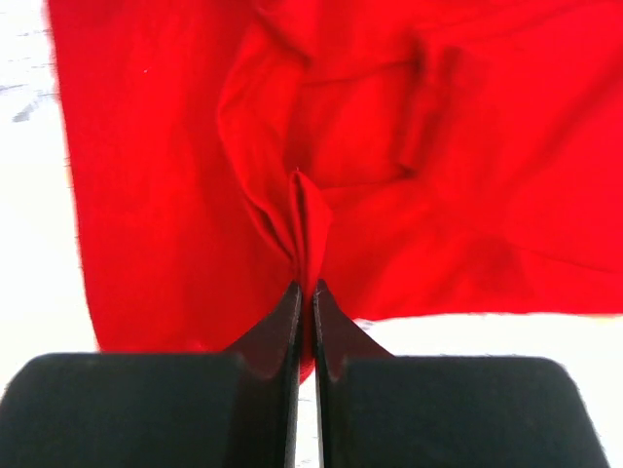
[request] how far is it the surface at (40, 178) to the surface at (593, 367)
A rough figure will do.
[reply] 36 cm
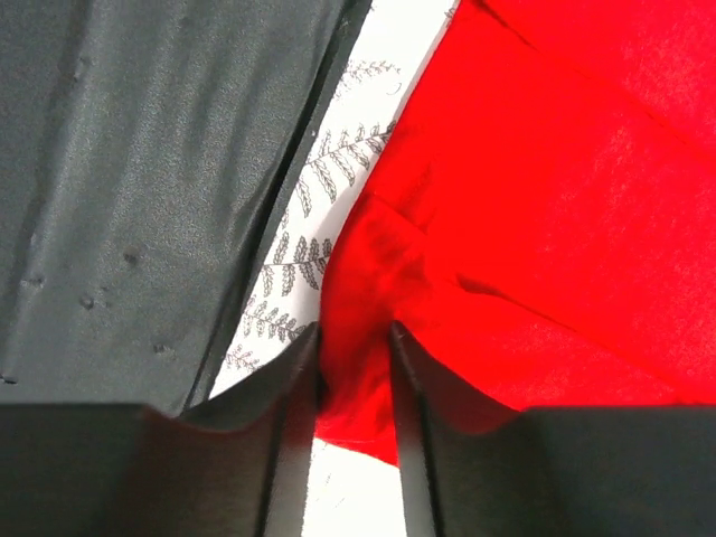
[request] how far is it the surface at (641, 439) to the surface at (659, 207)
A rough figure will do.
[reply] 15 cm
